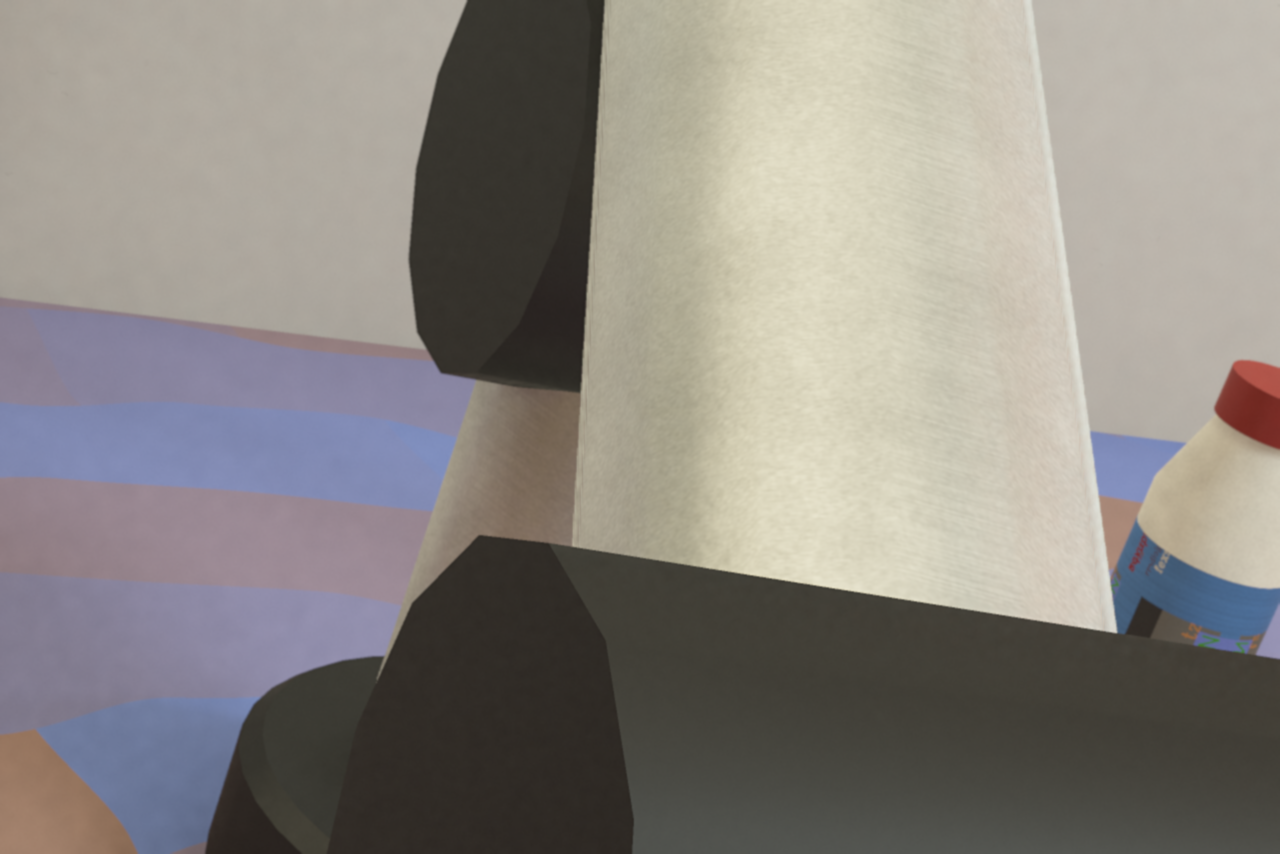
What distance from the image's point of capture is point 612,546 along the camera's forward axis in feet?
1.05

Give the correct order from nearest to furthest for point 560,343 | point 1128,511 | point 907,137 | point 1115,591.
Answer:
point 907,137 < point 560,343 < point 1115,591 < point 1128,511

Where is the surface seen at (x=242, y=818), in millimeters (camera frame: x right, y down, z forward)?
(-80, 79, 553)

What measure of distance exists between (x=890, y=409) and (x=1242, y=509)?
1.401 feet

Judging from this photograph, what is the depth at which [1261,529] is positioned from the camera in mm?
721

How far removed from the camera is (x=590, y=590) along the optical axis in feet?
0.86

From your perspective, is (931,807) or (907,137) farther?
(907,137)

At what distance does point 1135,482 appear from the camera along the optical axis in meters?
1.01

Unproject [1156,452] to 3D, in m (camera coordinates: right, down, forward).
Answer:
(0.197, 0.010, 1.049)

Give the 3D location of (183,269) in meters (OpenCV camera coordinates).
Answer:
(-0.140, -0.048, 0.843)

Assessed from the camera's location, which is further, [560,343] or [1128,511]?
[1128,511]

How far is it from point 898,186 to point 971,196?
0.01 m

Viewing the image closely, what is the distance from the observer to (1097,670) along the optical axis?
286 millimetres

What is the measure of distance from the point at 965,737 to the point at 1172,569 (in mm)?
475

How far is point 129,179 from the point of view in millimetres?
820

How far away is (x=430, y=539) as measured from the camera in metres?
0.55

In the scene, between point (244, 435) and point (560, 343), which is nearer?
point (560, 343)

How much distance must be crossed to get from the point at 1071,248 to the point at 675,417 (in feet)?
2.28

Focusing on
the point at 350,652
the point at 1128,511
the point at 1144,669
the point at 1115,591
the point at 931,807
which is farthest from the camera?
the point at 1128,511

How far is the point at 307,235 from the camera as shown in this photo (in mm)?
856

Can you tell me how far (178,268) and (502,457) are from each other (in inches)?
13.38

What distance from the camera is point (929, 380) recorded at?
32.0 cm
